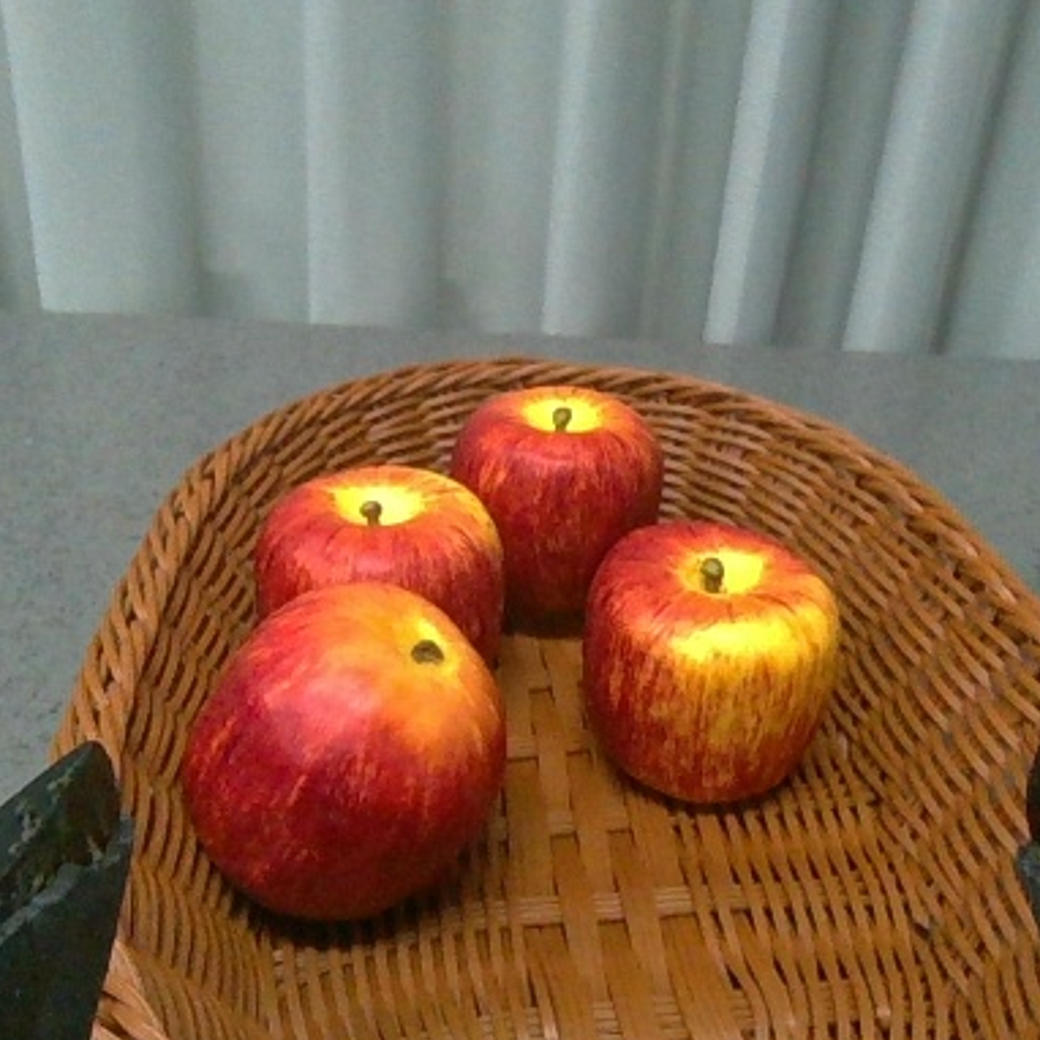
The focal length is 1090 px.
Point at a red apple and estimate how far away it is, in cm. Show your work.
Pixel: (398, 526)
Endpoints: (266, 525), (503, 576)
Apparent span = sqrt((503 - 266)**2 + (576 - 525)**2) = 242 px
True span ~ 6.8 cm
Depth = focal length * true span / apparent span = 1090 * 6.8 / 242 = 30.6 cm
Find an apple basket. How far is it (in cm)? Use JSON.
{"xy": [799, 976], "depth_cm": 24.9}
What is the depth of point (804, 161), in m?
0.618
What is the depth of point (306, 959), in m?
0.248
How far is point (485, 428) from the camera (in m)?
0.346
